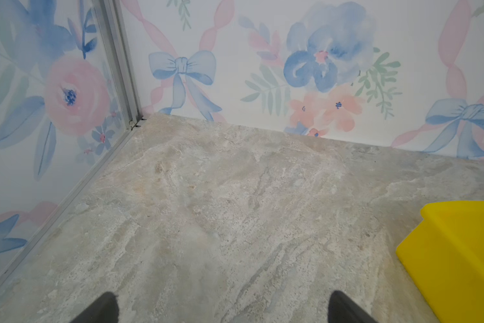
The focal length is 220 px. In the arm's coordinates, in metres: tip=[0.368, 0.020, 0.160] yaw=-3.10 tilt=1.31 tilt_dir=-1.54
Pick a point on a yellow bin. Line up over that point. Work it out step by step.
Yellow bin: pixel (468, 256)
Spot straight below the gripper: below the picture
Error right in the picture ≈ 0.224 m
Error up in the picture ≈ 0.062 m
Picture right, in the arm's axes = (cos(yaw), sin(yaw)) = (cos(-3.10), sin(-3.10)) = (-0.999, -0.042)
Picture up, in the arm's axes = (-sin(yaw), cos(yaw)) = (0.042, -0.999)
Move = error right * picture right + error up * picture up = 0.224 * (-0.999, -0.042) + 0.062 * (0.042, -0.999) = (-0.221, -0.071) m
Goal = tip + move = (0.368, 0.020) + (-0.221, -0.071) = (0.147, -0.051) m
Distance to move = sqrt((-0.221)^2 + (-0.071)^2) = 0.232 m
Lined up before moving (within 0.02 m)? 0.232 >= 0.02, so no
